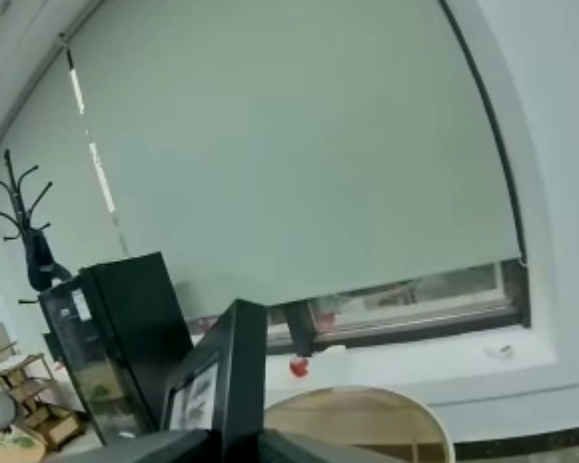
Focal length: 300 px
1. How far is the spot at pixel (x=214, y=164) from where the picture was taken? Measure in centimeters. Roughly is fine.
126 centimeters
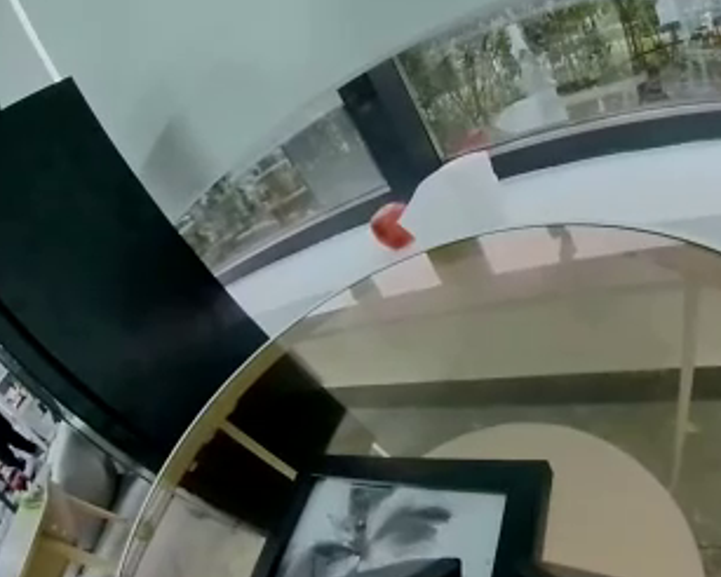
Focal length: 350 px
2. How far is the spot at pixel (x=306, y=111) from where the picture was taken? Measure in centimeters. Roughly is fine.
72 centimeters
